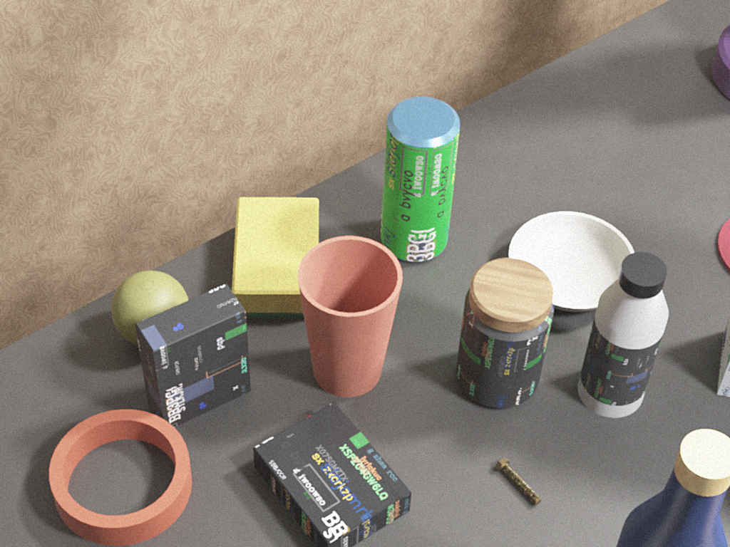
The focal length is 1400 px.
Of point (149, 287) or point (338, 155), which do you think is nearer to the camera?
point (149, 287)

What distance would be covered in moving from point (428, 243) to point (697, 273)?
0.706ft

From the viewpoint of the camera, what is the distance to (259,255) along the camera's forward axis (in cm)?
105.8

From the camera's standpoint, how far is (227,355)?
967 millimetres

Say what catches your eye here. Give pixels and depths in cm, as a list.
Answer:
- box (331, 479): 94.0 cm
- jar (505, 332): 94.4 cm

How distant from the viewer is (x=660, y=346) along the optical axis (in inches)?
41.43

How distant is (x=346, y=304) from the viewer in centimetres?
101.3

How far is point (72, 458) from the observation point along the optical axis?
3.154 feet

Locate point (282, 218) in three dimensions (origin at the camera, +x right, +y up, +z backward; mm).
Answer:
(-64, 43, -1083)

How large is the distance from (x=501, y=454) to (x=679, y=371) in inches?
6.17

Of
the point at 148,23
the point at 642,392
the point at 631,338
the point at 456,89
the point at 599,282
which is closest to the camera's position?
the point at 631,338

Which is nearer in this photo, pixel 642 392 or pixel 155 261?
pixel 642 392

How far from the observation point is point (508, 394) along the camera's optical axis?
0.99m

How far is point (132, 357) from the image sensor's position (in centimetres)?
103.3

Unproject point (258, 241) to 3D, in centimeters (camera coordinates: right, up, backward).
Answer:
(-8.1, 2.5, -106.7)

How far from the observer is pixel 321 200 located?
114.0cm

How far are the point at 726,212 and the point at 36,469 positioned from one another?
582mm

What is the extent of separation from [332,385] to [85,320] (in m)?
0.20
